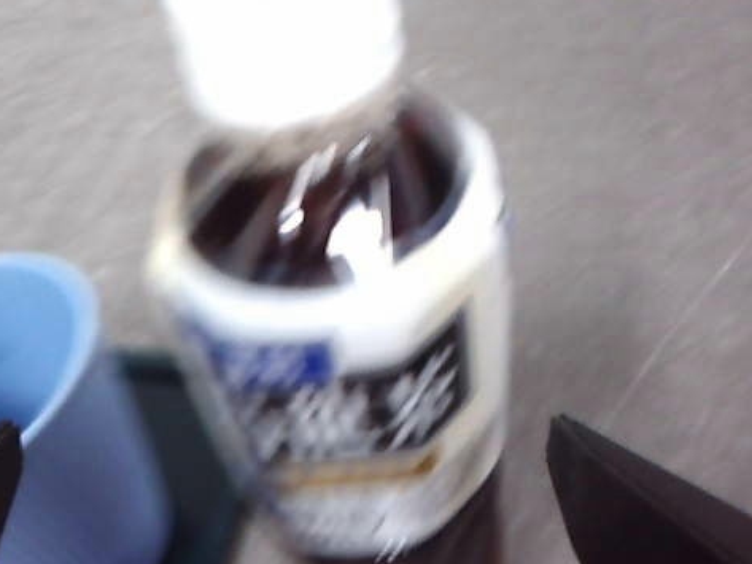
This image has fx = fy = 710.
the bottle up/down from approach axis (gripper frame) (centimeters; use signs: + is down): -3.4
the bottle horizontal offset from tool tip (centimeters; use signs: + is left): -0.6
